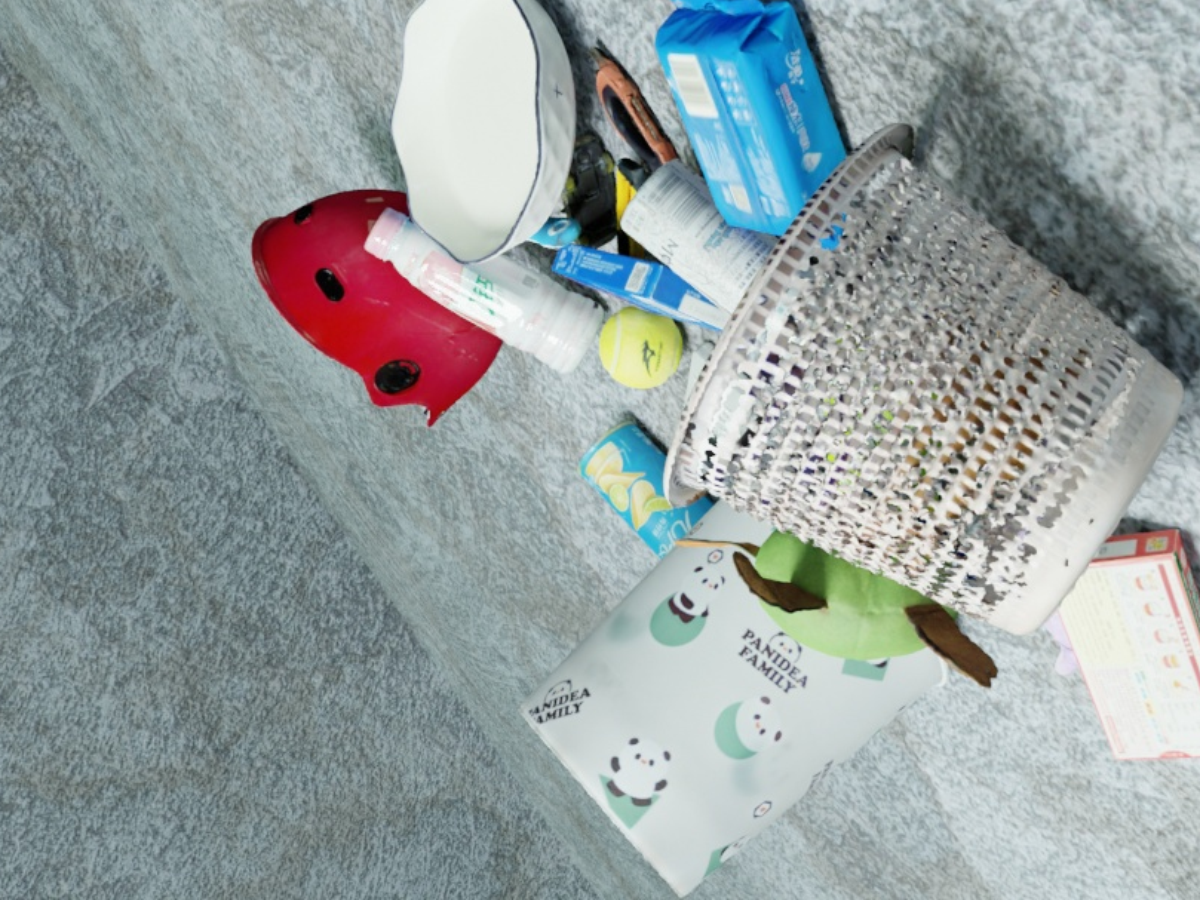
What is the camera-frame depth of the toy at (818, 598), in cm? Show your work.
Edge pixels: (677, 541), (989, 686)
Physical size across the view ≈ 20.4 cm
Apparent size = √((989 − 677)² + (686 − 541)²) = 344 px
Focal length ≈ 1360 px
Distance from the camera = focal length × physical size ÷ apparent size = 1360 × 20.4 ÷ 344 = 80.7 cm
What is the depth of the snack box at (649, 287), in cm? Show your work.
Edge pixels: (557, 250), (727, 316)
Physical size across the view ≈ 12.8 cm
Apparent size = √((727 − 557)² + (316 − 250)²) = 182 px
Distance from the camera = focal length × physical size ÷ apparent size = 1360 × 12.8 ÷ 182 = 95.6 cm
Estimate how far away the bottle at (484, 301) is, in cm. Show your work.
Edge pixels: (370, 230), (594, 345)
Physical size across the view ≈ 20.9 cm
Apparent size = √((594 − 370)² + (345 − 230)²) = 252 px
Distance from the camera = focal length × physical size ÷ apparent size = 1360 × 20.9 ÷ 252 = 112.8 cm
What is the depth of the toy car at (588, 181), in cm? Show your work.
Edge pixels: (589, 130), (594, 247)
Physical size across the view ≈ 8.7 cm
Apparent size = √((594 − 589)² + (247 − 130)²) = 117 px
Distance from the camera = focal length × physical size ÷ apparent size = 1360 × 8.7 ÷ 117 = 101.1 cm
